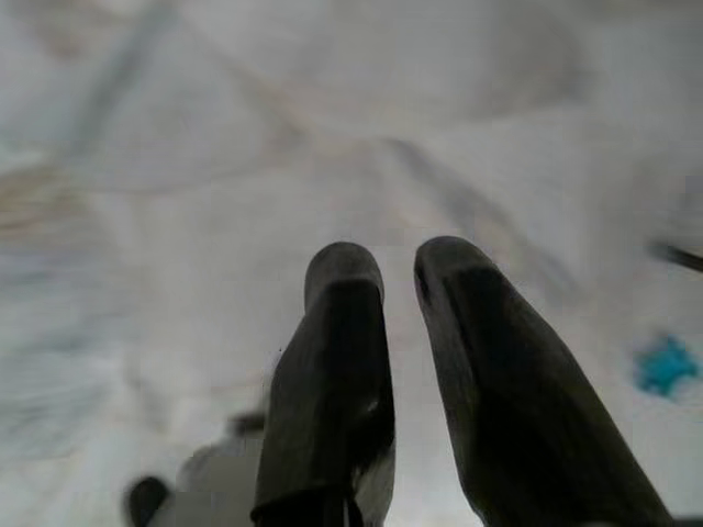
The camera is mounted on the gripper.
Input: What's the distance to pixel [571, 74] from the camera position? In millimeters, please. A rough figure will do.
Output: 824 mm
Input: Please report the distance between the lens and pixel [62, 21]. In millimeters, please. A rough figure will do.
Output: 831 mm
Input: Can you measure pixel [584, 58] to pixel [571, 74]? In millimeters, please. A rough figure will do.
Output: 42 mm
Input: the camera and pixel [503, 82] less than 400 mm apart? Yes or no?
Output: no
Input: What's the range from the camera to pixel [1, 35]? In millimeters, please. A rough figure will do.
Output: 828 mm
